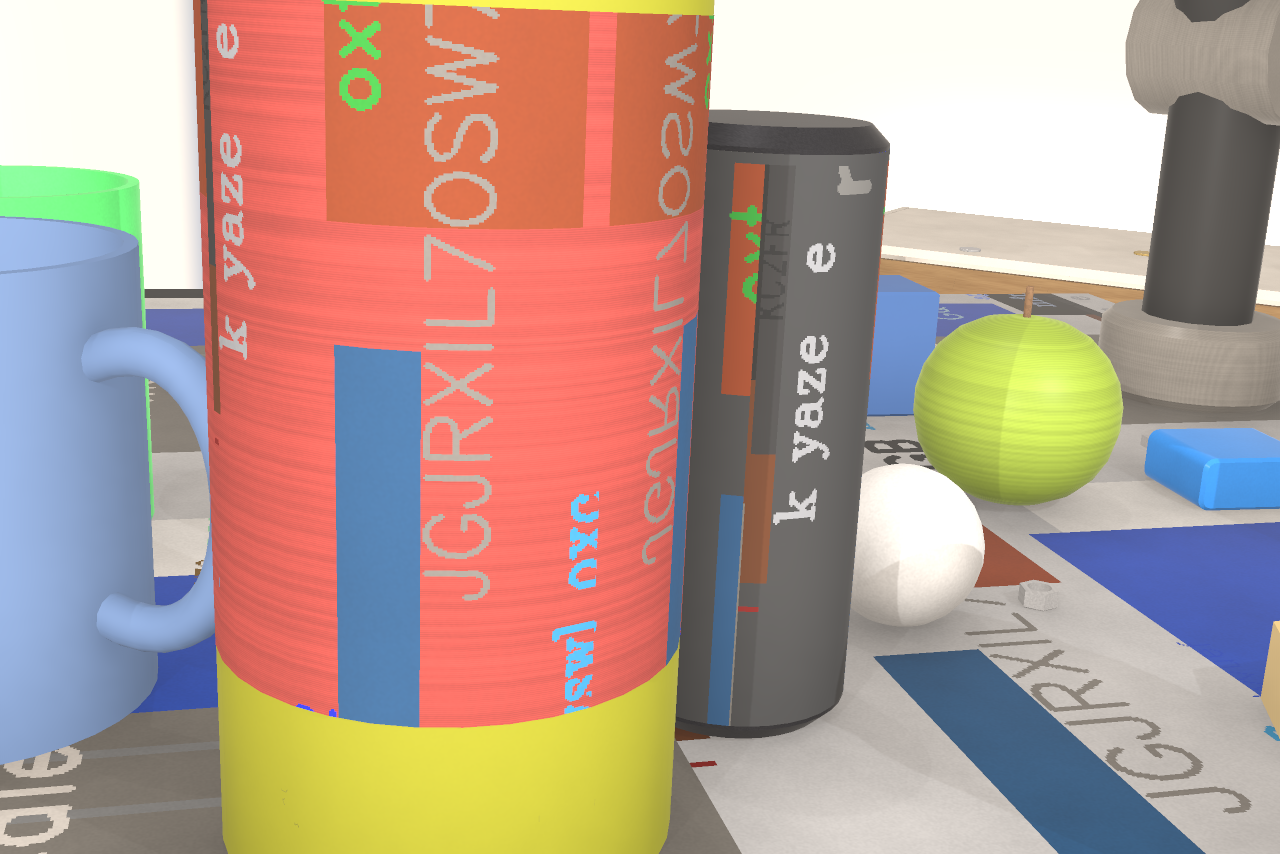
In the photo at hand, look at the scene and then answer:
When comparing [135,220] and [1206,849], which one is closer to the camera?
[1206,849]

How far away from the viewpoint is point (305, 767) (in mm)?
258

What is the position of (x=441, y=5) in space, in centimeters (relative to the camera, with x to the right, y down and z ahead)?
(-2.9, -6.1, 21.9)

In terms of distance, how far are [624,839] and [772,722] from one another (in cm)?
6.7

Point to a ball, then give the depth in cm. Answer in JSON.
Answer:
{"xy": [914, 546], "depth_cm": 38.0}

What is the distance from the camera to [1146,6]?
0.636 m

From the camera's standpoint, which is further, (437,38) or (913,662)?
(913,662)

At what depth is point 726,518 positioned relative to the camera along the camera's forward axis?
320 millimetres

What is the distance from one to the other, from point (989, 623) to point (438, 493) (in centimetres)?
21.4

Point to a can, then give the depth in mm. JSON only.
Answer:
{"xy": [778, 417], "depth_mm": 314}

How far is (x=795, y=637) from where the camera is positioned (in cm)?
32.9

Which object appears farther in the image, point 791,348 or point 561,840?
point 791,348

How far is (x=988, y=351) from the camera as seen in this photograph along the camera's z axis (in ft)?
1.585

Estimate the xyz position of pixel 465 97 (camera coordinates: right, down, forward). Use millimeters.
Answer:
(-26, -48, 223)

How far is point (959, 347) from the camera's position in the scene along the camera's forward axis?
49.2cm

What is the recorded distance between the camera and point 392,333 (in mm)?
233

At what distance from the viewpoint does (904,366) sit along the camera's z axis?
1.990 ft

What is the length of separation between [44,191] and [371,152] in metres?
0.278
